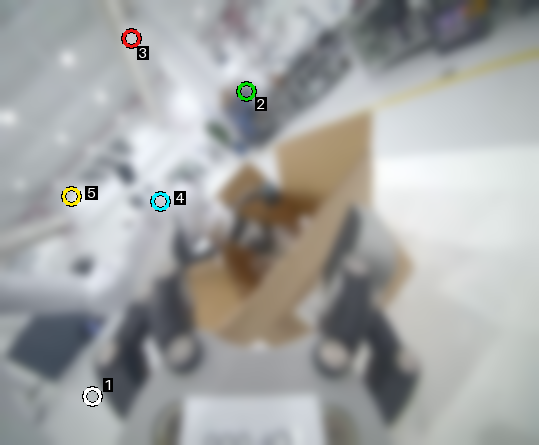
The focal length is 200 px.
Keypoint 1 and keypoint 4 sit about 3.80 m from each other.
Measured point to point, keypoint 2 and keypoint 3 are 3.21 m apart.
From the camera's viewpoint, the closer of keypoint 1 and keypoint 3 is keypoint 1.
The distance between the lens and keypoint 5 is 6.54 m.
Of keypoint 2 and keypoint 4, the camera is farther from keypoint 2.
